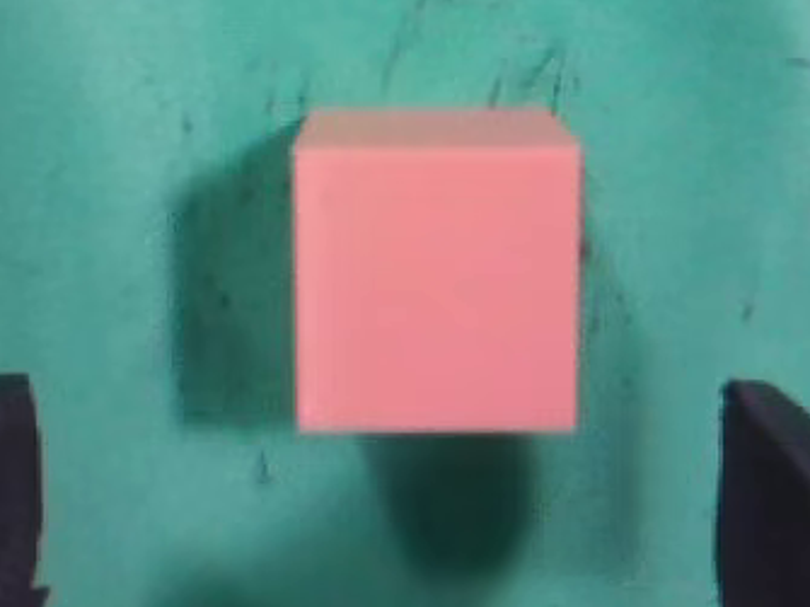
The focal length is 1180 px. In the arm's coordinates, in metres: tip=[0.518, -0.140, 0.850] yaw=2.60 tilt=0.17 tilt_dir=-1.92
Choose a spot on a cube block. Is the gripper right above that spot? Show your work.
Cube block: at (441, 267)
Spot straight below the gripper: (371, 364)
Error right in the image ≈ 0.007 m
Error up in the image ≈ 0.010 m
Image right, in the arm's axes = (cos(yaw), sin(yaw)) = (cos(2.60), sin(2.60)) = (-0.857, 0.516)
Image up, in the arm's axes = (-sin(yaw), cos(yaw)) = (-0.516, -0.857)
Move = error right × image right + error up × image up = 0.007 × (-0.857, 0.516) + 0.010 × (-0.516, -0.857) = (-0.011, -0.005) m
New position = tip + move = (0.518, -0.140) + (-0.011, -0.005) = (0.507, -0.145) m
Distance to move = √((-0.011)² + (-0.005)²) = 0.012 m
Lined up (within 0.02 m)? 0.012 < 0.02, so yes
